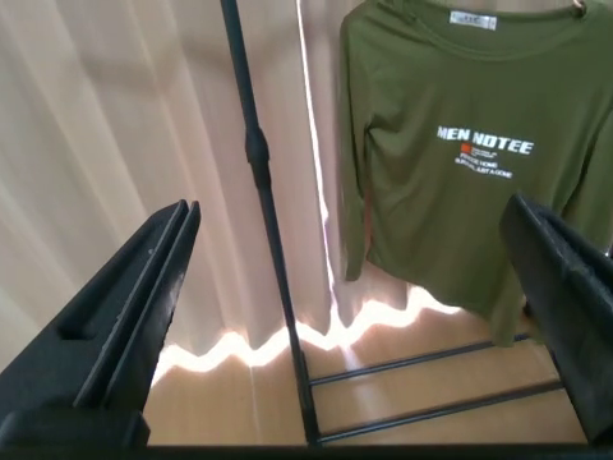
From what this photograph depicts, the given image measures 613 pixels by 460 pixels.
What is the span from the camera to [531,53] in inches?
17.76

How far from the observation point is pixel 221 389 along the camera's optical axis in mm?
1170

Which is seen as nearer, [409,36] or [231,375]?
[409,36]

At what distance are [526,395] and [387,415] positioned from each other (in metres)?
0.362

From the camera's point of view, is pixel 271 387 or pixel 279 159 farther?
pixel 271 387

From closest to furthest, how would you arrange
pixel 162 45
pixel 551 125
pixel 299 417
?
pixel 551 125 → pixel 162 45 → pixel 299 417

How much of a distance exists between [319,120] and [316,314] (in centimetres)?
57.6

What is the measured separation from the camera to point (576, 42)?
1.404 feet

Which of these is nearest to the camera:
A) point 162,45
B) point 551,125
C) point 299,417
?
point 551,125

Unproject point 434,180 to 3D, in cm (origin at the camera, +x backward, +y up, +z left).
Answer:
(-62.0, 7.5, -19.5)

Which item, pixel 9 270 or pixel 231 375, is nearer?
pixel 9 270

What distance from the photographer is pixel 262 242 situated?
3.159 feet

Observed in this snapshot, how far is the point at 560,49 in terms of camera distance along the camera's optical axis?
437mm

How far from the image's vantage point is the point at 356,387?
110.6 cm

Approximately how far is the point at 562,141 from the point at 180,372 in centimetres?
112.3

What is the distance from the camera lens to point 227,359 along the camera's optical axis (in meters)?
1.228

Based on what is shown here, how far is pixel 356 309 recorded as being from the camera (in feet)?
3.838

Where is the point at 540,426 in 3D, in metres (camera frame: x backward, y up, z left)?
(-0.988, -0.481, -0.575)

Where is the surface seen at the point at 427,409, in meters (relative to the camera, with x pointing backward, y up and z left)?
(-1.044, -0.457, -0.309)

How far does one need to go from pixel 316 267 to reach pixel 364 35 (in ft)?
1.968

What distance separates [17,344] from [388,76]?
3.513ft

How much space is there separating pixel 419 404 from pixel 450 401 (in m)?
0.079

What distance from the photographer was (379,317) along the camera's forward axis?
122.2cm
